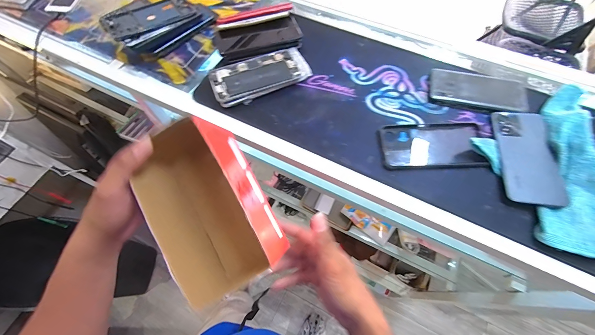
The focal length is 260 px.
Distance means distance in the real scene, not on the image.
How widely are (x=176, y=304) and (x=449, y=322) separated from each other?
132.1cm

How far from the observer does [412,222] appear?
56.9cm

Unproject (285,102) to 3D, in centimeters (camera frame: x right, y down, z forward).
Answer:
(-2.1, -11.6, 46.3)

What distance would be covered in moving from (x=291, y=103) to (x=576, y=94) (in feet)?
1.578

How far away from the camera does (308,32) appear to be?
526 millimetres

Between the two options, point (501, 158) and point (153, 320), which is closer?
point (501, 158)

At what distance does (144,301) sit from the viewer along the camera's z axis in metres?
1.267

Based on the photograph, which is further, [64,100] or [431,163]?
[64,100]

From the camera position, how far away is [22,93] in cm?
101.5

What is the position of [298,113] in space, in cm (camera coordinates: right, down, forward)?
(0.3, -9.5, 45.4)

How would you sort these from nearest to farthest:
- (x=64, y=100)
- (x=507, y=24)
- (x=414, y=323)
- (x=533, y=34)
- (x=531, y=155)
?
(x=531, y=155) < (x=64, y=100) < (x=414, y=323) < (x=533, y=34) < (x=507, y=24)

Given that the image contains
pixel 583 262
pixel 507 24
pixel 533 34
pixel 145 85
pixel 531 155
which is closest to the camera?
pixel 583 262

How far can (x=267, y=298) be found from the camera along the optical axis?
1.252 m

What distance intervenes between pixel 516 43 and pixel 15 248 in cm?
253.3

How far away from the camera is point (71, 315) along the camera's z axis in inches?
11.67

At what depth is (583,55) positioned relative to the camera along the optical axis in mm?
1631

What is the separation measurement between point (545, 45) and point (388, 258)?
1539mm

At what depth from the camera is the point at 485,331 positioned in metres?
1.197

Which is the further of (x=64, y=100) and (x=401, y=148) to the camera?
(x=64, y=100)

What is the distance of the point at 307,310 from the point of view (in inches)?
47.88

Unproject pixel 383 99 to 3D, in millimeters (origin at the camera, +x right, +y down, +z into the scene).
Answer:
(156, -122, 467)

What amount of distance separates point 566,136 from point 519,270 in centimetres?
29.3

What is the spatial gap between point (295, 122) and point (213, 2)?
0.388 m
